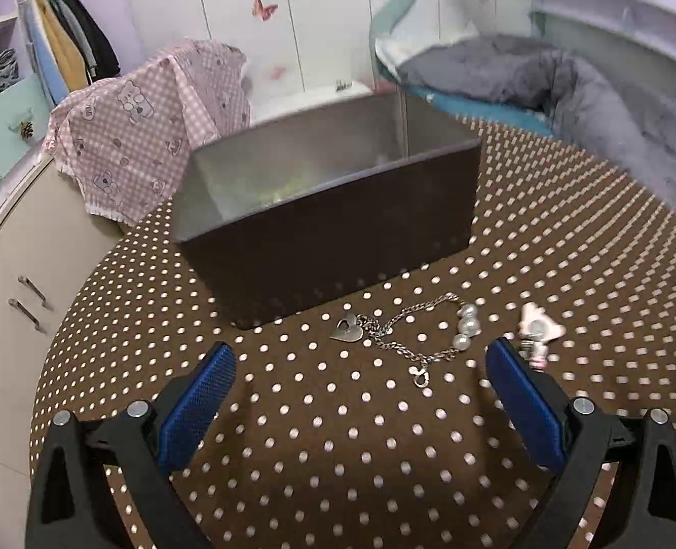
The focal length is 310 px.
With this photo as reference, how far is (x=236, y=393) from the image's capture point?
0.454ft

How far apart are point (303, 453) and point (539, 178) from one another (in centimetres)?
24.2

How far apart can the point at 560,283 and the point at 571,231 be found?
4.8 centimetres

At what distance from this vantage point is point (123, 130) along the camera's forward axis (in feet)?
2.20

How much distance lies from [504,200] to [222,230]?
17.9cm

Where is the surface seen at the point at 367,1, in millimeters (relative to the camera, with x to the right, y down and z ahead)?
(116, -1321, 1087)

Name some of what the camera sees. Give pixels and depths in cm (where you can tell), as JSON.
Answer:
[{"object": "silver chain bracelet", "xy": [412, 335]}, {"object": "dark open box", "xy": [329, 205], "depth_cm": 12.0}, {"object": "pink-and-white charm", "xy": [536, 329], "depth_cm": 12.3}, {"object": "polka-dot table", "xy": [359, 448], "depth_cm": 11.4}]

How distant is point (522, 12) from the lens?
3.730ft

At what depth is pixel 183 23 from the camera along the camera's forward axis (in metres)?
0.95

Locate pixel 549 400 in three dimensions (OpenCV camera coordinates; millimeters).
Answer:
(56, 36, 66)

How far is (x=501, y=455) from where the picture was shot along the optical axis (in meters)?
0.10

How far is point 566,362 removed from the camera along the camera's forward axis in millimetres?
113

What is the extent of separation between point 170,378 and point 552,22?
91.25 inches

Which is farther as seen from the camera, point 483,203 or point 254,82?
point 254,82

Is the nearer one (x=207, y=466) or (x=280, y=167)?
(x=207, y=466)

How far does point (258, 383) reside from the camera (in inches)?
5.53

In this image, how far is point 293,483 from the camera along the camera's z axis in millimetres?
107

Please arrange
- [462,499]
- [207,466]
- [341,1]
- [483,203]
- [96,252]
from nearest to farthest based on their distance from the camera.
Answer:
[462,499]
[207,466]
[483,203]
[96,252]
[341,1]
